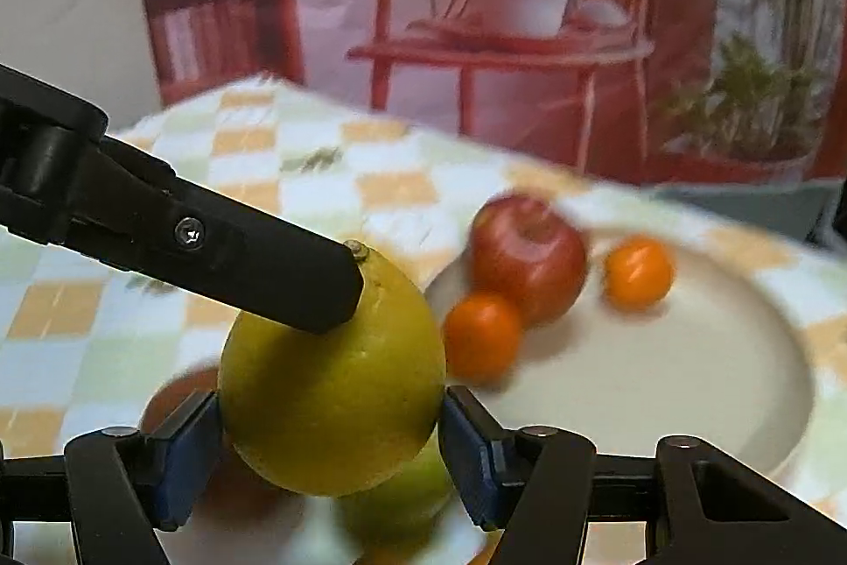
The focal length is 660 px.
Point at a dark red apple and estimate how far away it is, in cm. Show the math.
Position in the image: (528, 253)
Edge pixels: (474, 218), (579, 294)
Apparent size = √((579 − 474)² + (294 − 218)²) = 130 px
Real size ≈ 6.1 cm
Distance = focal length × real size / apparent size = 660 × 6.1 / 130 = 31.0 cm
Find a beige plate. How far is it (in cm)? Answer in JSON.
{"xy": [712, 363], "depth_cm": 27.6}
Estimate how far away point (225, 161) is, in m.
0.52
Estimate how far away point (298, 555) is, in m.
0.22
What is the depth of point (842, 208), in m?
1.04
